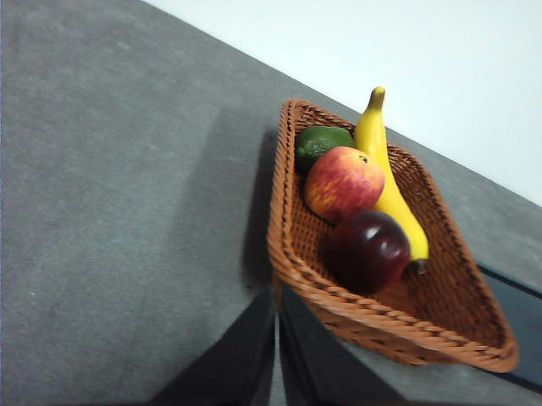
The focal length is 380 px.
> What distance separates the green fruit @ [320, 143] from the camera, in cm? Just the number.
39.1
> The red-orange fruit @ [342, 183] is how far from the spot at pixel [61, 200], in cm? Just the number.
21.6
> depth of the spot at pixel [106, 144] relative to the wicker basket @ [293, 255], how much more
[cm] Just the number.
9.4
